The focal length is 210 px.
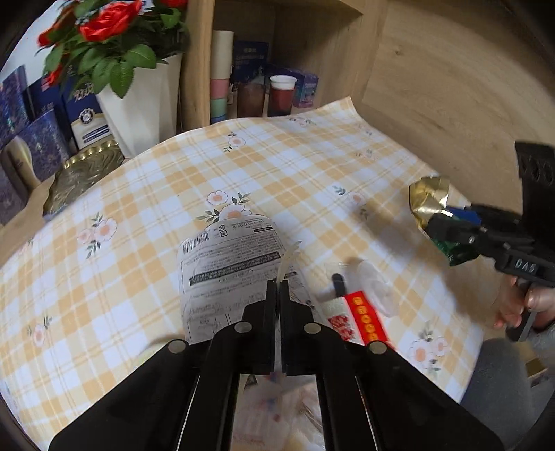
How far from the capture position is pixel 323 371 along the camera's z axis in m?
0.055

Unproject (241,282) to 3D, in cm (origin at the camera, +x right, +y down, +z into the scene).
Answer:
(-2.8, 4.3, 17.1)

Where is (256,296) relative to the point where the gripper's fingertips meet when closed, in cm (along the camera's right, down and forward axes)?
(-1.5, 1.7, 3.2)

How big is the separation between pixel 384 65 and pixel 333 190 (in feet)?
1.731

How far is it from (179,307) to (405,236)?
0.298 meters

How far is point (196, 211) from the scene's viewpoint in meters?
0.246

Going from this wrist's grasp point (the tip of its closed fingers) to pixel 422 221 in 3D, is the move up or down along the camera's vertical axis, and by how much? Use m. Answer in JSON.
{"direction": "up", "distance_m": 0.043}

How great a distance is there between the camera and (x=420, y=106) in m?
0.437

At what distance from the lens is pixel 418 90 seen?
40.9 cm

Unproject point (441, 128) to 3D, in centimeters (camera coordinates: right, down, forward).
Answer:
(47.0, -29.0, 41.8)

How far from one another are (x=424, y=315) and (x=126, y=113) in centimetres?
51.1

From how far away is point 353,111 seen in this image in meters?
0.539

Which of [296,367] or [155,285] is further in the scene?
[155,285]

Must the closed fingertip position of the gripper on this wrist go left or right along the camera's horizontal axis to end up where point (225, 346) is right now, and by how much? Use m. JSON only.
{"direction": "left", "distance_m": 0.017}

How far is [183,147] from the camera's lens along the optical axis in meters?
0.323

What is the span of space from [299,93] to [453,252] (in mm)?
598

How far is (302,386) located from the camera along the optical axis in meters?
0.140

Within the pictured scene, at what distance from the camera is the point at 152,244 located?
0.685ft

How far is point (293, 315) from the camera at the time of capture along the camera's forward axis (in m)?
0.089

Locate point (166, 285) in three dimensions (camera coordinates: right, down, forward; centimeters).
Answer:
(-10.7, 5.3, 18.5)

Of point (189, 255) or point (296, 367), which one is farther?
point (189, 255)

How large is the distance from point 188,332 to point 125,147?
1.178 ft

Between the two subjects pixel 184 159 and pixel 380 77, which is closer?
pixel 184 159

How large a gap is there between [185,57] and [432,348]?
567 mm

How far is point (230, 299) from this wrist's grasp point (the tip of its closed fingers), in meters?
0.050

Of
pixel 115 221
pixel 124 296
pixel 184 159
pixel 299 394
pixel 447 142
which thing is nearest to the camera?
pixel 299 394

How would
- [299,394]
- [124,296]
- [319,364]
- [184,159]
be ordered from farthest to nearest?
[184,159]
[124,296]
[299,394]
[319,364]
